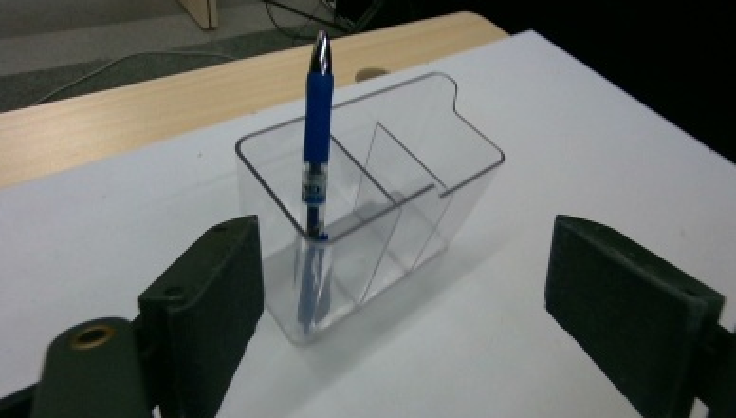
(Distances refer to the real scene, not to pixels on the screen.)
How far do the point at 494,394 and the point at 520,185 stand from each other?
177 millimetres

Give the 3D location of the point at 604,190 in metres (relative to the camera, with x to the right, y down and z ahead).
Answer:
(0.207, -0.016, 0.357)

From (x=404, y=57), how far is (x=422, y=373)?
0.358 metres

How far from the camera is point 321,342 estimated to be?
0.741ft

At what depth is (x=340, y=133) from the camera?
213 millimetres

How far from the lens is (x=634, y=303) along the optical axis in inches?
2.86

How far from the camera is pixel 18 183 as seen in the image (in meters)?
0.275

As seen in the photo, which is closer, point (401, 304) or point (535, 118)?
point (401, 304)

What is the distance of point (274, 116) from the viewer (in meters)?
0.333

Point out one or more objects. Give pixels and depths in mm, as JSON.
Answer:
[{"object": "organiser", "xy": [416, 200], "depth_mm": 170}, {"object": "pen", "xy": [315, 143], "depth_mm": 179}]

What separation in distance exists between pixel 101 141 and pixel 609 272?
345mm

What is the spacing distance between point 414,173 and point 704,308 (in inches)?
6.41

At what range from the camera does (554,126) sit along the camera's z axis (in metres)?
0.406

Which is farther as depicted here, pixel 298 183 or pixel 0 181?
pixel 0 181

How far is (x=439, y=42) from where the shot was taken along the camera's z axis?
0.507m

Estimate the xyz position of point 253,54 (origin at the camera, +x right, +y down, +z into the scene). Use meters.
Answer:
(-0.434, -0.585, 1.564)

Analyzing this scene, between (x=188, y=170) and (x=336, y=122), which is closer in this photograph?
(x=336, y=122)

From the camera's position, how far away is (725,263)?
1.080 ft
